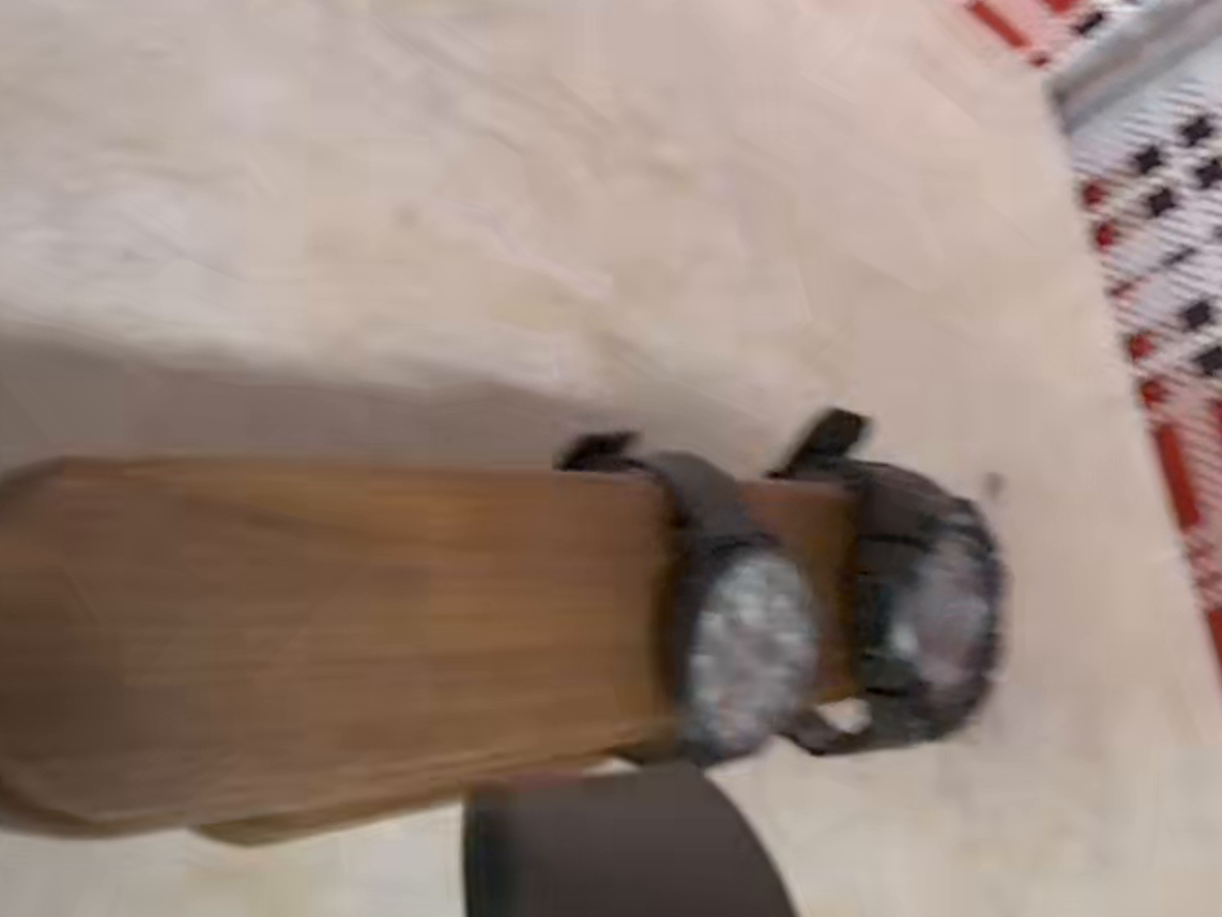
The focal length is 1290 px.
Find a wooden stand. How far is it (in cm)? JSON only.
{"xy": [235, 648], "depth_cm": 18.2}
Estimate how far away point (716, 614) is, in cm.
24.9
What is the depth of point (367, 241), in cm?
34.4
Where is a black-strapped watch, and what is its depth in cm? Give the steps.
Position in the image: (743, 631)
Opposite edges: (654, 452), (772, 738)
Apparent size = sqrt((772 - 654)^2 + (738 - 452)^2) = 309 px
Real size ≈ 6.0 cm
Distance = focal length * real size / apparent size = 1290 * 6.0 / 309 = 25.0 cm
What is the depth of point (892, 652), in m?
0.292
